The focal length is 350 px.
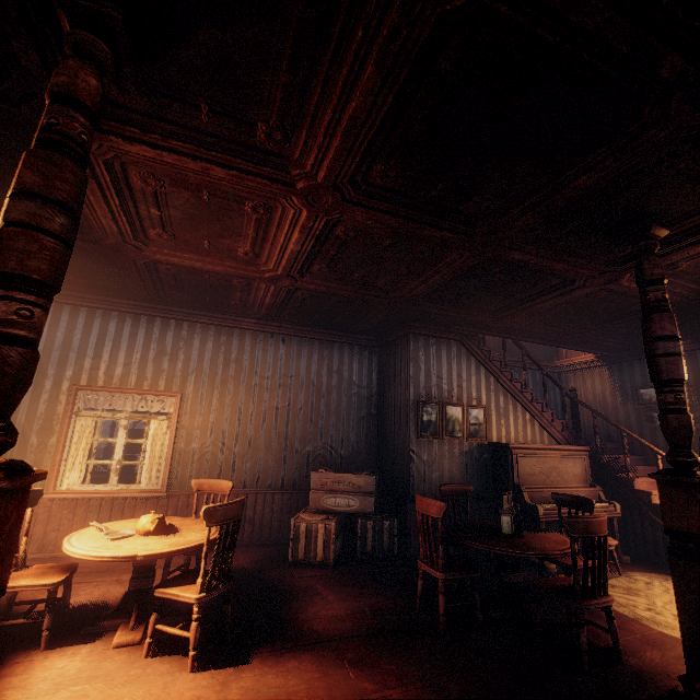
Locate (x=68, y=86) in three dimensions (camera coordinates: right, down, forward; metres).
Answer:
(-1.33, -1.24, 1.65)

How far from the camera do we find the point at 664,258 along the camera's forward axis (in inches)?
156

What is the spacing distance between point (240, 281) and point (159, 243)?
1.18 metres

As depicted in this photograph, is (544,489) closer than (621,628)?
No

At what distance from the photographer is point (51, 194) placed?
153 centimetres

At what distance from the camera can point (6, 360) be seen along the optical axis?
4.49 ft

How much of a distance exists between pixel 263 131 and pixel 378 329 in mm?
4812

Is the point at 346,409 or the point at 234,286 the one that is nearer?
the point at 234,286

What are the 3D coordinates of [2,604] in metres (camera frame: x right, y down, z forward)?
(-3.62, 2.65, 3.65)

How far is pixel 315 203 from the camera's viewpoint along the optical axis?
10.8ft

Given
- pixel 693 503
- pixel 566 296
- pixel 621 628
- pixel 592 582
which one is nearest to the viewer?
pixel 693 503

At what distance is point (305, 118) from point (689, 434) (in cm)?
385

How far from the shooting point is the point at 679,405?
9.57ft

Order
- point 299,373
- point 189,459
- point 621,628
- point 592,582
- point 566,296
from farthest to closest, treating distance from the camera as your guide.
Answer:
point 299,373 > point 189,459 > point 566,296 > point 621,628 > point 592,582

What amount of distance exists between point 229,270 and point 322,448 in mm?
3773

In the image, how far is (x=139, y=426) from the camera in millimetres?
69000

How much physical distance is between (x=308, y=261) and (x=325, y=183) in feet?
4.77

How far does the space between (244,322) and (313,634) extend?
4.95 metres

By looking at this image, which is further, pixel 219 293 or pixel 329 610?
pixel 219 293

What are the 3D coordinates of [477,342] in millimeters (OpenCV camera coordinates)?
(2537, -142, 6969)

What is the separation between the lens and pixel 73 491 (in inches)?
205

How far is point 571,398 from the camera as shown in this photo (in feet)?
25.1

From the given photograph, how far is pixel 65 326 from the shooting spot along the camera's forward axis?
223 inches
